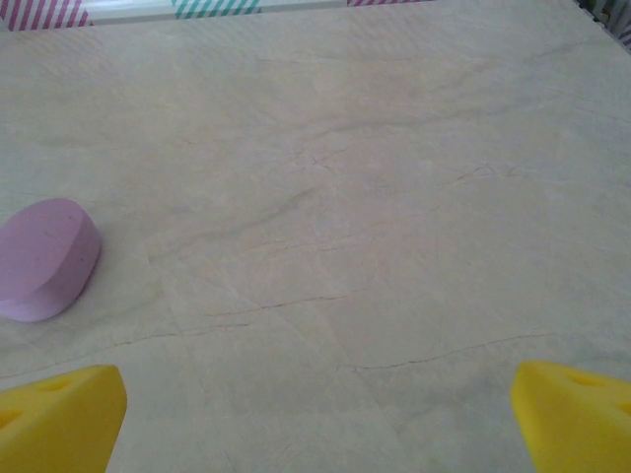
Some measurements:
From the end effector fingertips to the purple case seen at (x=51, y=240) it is 14.8 centimeters.
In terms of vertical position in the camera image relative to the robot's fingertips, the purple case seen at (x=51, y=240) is further up.
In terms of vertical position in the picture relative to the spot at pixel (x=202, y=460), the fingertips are further up.
